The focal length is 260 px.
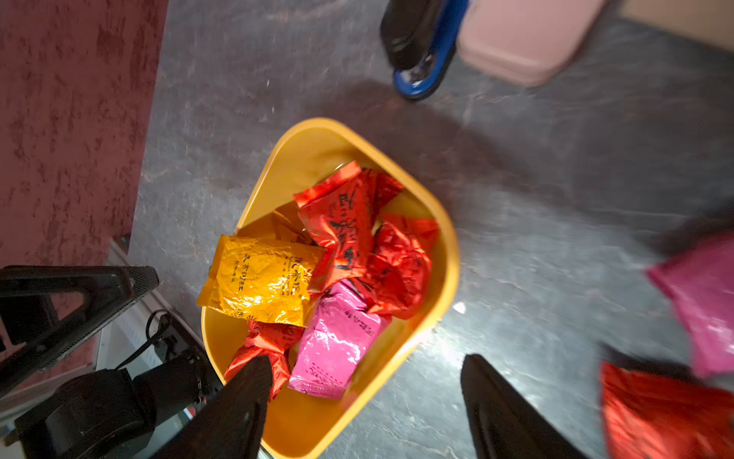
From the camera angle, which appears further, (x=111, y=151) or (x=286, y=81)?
(x=111, y=151)

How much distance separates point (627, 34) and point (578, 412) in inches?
8.91

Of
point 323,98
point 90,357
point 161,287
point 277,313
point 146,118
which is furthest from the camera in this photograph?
point 90,357

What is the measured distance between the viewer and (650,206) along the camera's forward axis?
15.3 centimetres

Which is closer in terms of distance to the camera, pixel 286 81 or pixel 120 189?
pixel 286 81

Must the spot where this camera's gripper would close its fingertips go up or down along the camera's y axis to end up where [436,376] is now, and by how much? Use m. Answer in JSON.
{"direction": "down", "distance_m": 0.067}

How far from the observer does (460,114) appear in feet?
0.652

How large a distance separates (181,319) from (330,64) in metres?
0.396

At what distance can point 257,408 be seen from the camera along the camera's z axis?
88mm

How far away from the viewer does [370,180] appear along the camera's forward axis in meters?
0.194

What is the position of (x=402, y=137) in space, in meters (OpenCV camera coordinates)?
(0.035, -0.072, 0.220)

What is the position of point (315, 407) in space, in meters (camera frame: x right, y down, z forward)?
(-0.045, 0.161, 0.248)

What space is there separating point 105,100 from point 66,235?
0.723 feet

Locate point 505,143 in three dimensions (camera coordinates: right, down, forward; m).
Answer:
(0.103, -0.057, 0.186)

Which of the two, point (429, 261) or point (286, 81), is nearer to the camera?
point (429, 261)

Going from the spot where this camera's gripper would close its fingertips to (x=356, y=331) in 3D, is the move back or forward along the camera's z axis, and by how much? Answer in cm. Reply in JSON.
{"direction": "forward", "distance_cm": 10.6}

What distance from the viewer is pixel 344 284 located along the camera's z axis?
0.659ft

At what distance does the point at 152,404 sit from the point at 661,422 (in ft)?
1.456

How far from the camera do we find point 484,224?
0.638ft

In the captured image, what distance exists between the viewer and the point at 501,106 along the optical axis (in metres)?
0.186

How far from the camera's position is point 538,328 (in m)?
0.182

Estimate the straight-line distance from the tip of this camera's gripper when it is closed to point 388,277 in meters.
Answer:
0.094

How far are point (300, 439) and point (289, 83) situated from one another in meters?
0.315

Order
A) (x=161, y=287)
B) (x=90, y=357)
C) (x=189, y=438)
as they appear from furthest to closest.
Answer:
(x=90, y=357), (x=161, y=287), (x=189, y=438)

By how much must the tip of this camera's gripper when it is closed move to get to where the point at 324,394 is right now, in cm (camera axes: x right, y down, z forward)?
(-3.6, 9.6, 14.6)

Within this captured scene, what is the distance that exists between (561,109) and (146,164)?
53.8cm

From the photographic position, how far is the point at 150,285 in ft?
0.650
